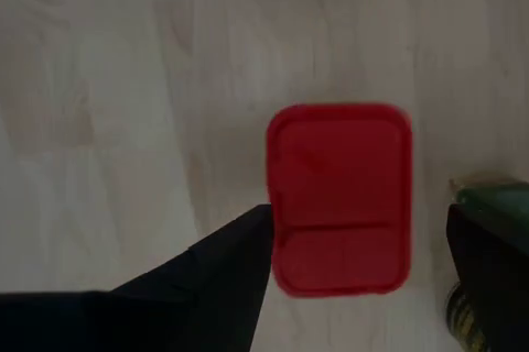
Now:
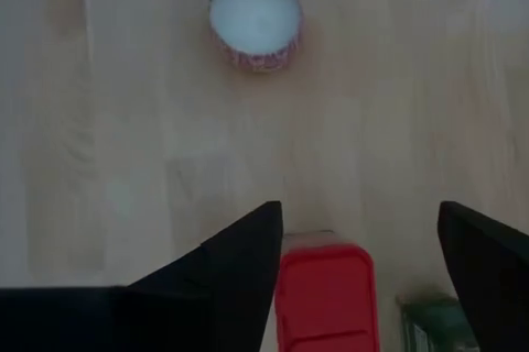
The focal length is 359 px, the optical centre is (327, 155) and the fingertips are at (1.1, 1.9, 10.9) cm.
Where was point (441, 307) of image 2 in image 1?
[514, 191]
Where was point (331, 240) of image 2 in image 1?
[353, 102]
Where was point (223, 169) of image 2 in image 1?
[228, 20]
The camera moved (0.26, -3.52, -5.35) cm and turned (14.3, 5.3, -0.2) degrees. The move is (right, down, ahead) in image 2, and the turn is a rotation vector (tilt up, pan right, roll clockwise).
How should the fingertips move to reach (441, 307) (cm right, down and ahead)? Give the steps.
Same point in image 1: (514, 191)
Lens distortion: small
Corrected for the turn = (514, 191) rotated by (-14.3, -5.3, 0.2) degrees = (482, 283)
Parallax in x = 482 - 441 = 41 px
Pixels from centre = 482 - 327 = 155 px
Depth = (focal length · move right - pixels from centre · move ahead) / parallax = (359 · 0.26 - 155 · (-5.35)) / 41 = (93.34 - (-829.25)) / 41 = 922.59 / 41 = 22.5 cm
Right of the camera ≈ 7.2 cm
Down from the camera ≈ 9.7 cm
From the fingertips = (right, down, depth) - fingertips = (7.2, 9.7, 22.5) - (1.1, 1.9, 10.9) = (6.1, 7.8, 11.6) cm
Between the fingers? no
